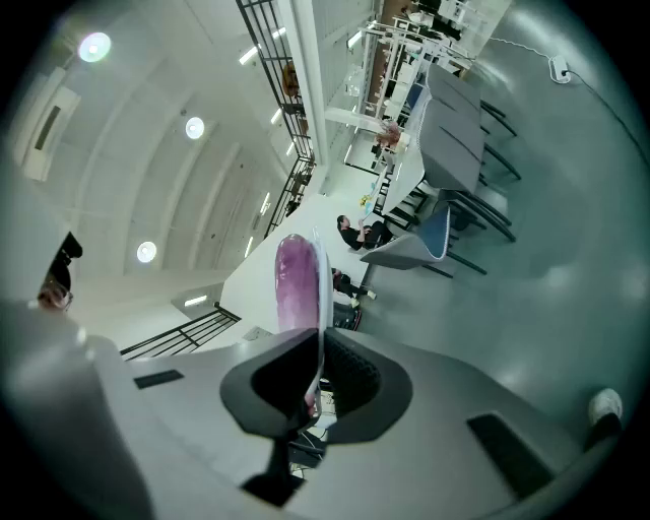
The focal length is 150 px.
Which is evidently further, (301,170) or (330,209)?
(301,170)

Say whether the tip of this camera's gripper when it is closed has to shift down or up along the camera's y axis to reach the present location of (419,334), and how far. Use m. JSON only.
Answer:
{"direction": "down", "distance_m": 0.694}

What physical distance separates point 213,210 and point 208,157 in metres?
2.062

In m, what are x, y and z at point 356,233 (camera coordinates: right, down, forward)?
(0.559, -0.409, 2.514)

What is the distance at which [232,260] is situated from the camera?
7.380 m

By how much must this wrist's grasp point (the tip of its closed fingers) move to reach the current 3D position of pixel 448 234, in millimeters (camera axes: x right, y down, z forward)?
(727, -188, 632)

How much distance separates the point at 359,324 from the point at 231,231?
6.807m

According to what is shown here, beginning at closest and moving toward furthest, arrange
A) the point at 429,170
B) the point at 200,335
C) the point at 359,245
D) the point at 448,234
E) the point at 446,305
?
the point at 429,170 → the point at 448,234 → the point at 446,305 → the point at 359,245 → the point at 200,335

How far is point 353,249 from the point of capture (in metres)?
2.553

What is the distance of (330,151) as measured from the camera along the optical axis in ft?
17.109

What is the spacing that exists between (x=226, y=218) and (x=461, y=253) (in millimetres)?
7638

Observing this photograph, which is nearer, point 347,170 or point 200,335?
point 200,335

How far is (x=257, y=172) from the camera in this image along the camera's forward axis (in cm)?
647.6

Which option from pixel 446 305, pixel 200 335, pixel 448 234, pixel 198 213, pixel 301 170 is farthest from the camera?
pixel 301 170

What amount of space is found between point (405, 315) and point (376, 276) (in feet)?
5.167

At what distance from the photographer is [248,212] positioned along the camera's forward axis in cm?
717.7

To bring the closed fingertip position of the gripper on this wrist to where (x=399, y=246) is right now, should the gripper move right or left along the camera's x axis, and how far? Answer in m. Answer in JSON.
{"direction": "right", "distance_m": 0.393}

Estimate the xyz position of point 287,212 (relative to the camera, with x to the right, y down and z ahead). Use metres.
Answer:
(-1.391, -1.749, 5.780)

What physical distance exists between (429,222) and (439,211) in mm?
113

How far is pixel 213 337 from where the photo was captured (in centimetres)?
294.2

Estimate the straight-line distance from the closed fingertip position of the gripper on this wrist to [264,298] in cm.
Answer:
429.4

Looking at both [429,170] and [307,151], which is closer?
[429,170]

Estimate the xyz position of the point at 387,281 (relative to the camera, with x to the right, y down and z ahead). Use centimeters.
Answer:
(110.5, 42.2, 252.2)

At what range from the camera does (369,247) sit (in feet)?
7.689

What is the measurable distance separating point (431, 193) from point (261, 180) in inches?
295.11

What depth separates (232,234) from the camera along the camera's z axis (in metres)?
6.725

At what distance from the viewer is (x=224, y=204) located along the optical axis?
5.685 meters
